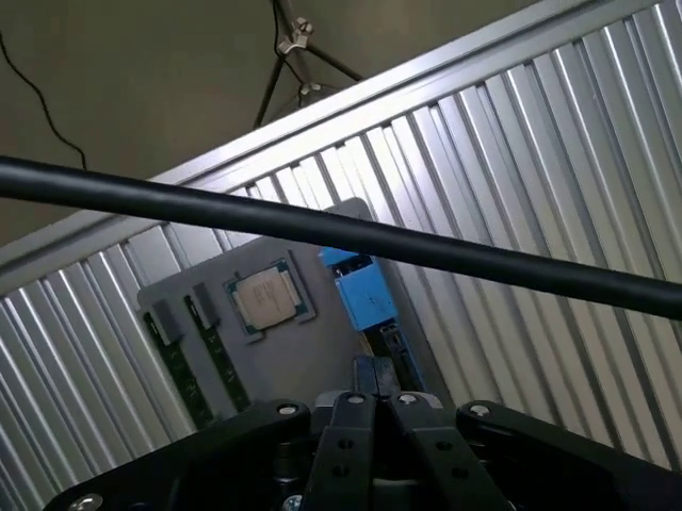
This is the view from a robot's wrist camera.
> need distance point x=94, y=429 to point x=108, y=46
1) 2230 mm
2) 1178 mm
2
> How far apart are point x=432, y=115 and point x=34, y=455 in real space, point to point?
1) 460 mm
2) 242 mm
1
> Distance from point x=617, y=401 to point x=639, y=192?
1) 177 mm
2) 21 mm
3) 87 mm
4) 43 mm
1
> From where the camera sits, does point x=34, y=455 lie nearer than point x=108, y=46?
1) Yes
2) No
1
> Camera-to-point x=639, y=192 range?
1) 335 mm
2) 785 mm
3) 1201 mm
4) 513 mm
1
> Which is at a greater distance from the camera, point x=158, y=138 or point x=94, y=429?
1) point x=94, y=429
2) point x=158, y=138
2
